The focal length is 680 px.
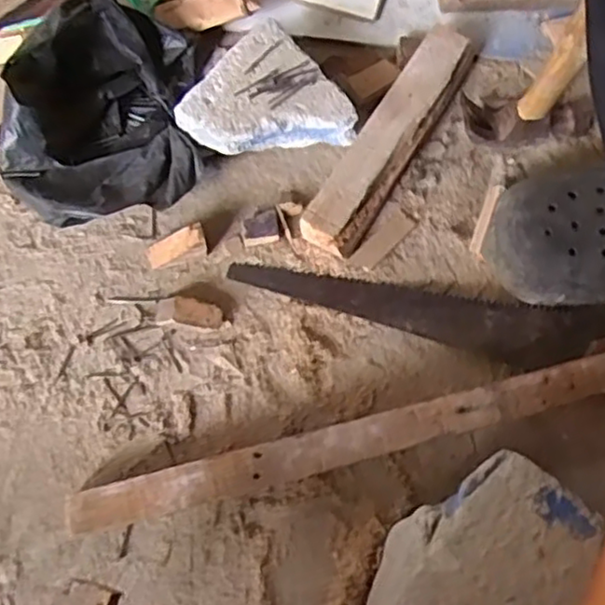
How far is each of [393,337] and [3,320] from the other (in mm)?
314

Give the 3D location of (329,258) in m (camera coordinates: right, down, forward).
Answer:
(0.024, -0.039, 0.574)

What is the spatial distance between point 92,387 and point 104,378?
0.010 meters

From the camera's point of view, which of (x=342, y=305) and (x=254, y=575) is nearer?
(x=254, y=575)

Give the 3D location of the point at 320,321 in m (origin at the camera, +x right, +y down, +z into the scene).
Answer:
(0.016, 0.012, 0.563)

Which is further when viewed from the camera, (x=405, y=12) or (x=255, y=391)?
(x=405, y=12)

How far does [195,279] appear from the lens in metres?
0.584

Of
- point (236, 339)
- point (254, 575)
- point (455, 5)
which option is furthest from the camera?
point (455, 5)

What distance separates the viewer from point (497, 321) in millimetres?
549

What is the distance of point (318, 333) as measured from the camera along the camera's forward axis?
56.0cm

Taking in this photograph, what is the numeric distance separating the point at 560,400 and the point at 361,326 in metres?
0.161

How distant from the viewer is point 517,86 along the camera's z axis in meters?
0.625

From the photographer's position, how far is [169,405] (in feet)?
1.806

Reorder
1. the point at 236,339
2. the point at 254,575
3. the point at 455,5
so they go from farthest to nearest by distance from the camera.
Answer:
the point at 455,5 → the point at 236,339 → the point at 254,575

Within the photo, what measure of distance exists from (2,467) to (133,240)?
0.196m

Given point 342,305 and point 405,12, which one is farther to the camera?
point 405,12

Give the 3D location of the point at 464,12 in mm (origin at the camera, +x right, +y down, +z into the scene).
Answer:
(165, -294, 648)

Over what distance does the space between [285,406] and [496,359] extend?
16.9 cm

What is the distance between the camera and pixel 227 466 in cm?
50.6

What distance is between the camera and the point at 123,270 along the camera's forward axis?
1.923 ft

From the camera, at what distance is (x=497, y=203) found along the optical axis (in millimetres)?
559

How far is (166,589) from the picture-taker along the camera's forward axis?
1.683 ft

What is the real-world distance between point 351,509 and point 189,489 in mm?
117
